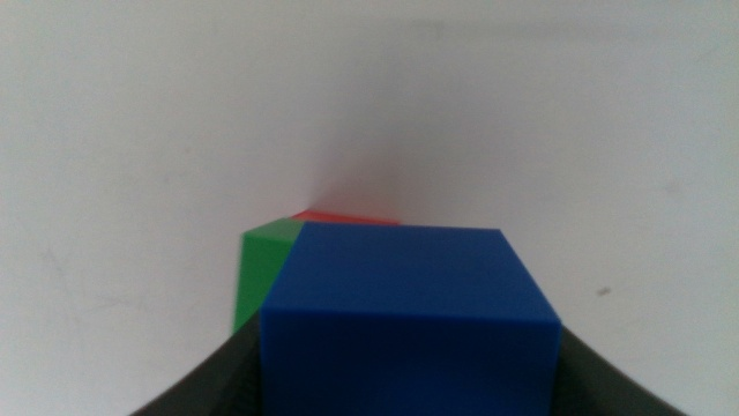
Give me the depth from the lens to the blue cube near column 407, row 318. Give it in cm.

9.8

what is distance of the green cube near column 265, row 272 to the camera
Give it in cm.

16.6

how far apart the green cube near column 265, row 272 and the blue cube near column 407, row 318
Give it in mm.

79

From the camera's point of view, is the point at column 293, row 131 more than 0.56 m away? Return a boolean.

false

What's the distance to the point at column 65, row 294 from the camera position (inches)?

11.1

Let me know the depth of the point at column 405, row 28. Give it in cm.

25.5

